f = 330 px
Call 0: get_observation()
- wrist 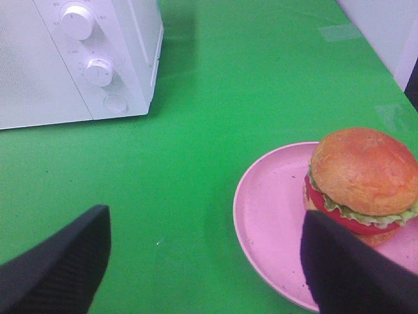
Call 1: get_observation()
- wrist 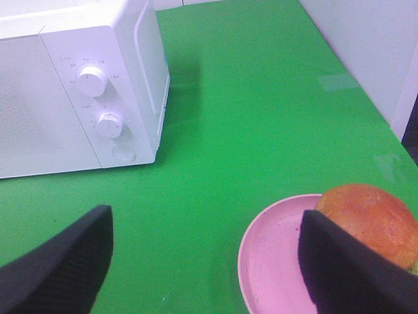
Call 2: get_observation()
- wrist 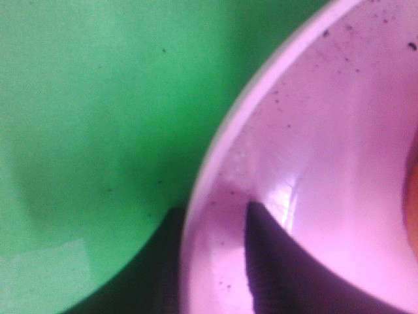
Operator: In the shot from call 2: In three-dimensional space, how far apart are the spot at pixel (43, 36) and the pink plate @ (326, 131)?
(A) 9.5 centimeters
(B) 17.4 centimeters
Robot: (A)
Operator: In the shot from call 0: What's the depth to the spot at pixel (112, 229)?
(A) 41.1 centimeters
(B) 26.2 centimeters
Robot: (A)
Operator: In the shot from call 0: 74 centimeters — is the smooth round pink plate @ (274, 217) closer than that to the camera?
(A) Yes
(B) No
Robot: (A)
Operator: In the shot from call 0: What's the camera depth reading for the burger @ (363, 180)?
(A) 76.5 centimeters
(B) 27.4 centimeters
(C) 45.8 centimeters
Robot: (B)
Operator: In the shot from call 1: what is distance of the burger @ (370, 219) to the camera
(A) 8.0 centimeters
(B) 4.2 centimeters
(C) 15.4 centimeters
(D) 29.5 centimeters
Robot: (D)
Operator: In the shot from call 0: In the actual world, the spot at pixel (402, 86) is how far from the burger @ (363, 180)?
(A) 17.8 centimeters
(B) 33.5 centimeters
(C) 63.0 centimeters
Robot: (B)
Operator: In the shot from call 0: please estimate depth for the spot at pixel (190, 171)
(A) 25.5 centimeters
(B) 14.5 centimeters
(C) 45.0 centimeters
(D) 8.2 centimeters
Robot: (C)
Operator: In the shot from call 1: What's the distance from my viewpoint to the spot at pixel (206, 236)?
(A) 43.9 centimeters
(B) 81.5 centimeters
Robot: (A)
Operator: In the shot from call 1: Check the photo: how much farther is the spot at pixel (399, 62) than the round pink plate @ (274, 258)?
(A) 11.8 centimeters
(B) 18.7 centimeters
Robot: (A)
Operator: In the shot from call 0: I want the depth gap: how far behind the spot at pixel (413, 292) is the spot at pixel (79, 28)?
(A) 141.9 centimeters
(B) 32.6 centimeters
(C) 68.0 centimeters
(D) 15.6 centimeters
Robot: (B)
